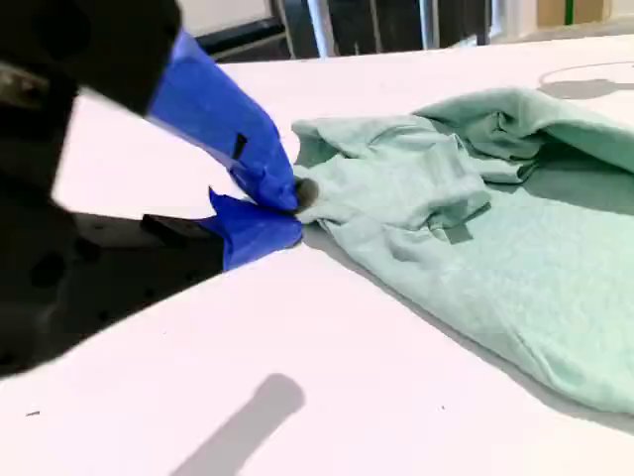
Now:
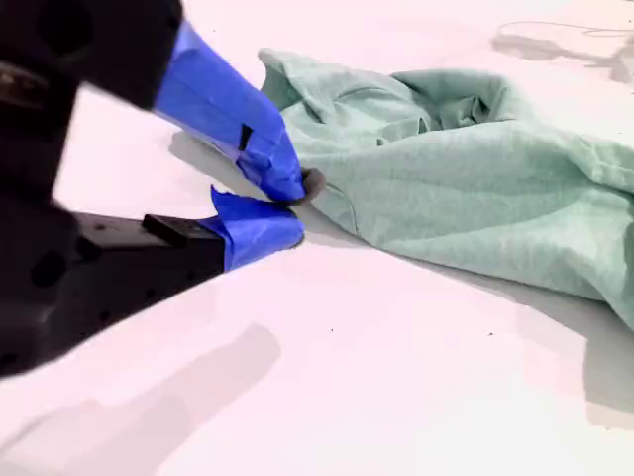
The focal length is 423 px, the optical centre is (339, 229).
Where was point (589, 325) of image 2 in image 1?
out of view
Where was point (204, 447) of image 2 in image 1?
out of view
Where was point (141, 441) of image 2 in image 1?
out of view
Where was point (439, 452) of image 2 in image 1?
out of view
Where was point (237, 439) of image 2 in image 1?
out of view
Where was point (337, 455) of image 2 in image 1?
out of view
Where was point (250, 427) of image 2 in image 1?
out of view
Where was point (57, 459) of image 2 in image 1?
out of view
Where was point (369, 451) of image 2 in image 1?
out of view
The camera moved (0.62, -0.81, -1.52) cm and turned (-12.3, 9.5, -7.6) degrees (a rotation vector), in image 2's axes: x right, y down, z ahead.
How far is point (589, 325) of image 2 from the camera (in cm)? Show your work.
In image 1: out of view, so can't triangulate
Depth ≈ 14.3 cm
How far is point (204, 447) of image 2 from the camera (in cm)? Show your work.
In image 1: out of view, so can't triangulate
Depth ≈ 11.5 cm
